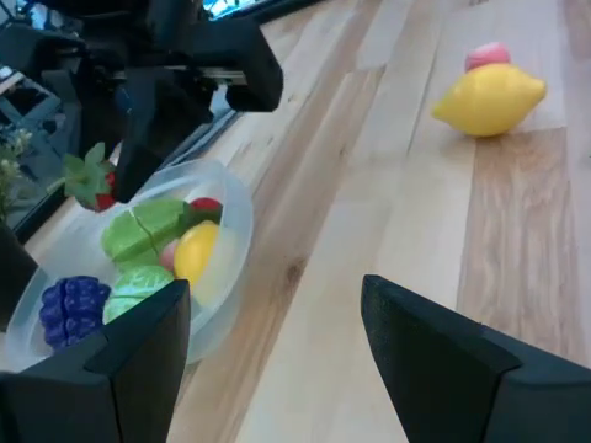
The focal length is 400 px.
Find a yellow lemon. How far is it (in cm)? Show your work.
Position in the image: (494, 96)
Edge pixels: (465, 75), (515, 126)
Size in pixels = √((515 − 465)² + (126 − 75)²) = 71 px
Real size ≈ 4.5 cm
Depth = focal length × real size / size in pixels = 400 × 4.5 / 71 = 25.4 cm
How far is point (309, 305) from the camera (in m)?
0.238
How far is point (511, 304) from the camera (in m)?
0.185
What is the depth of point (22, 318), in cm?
28.7
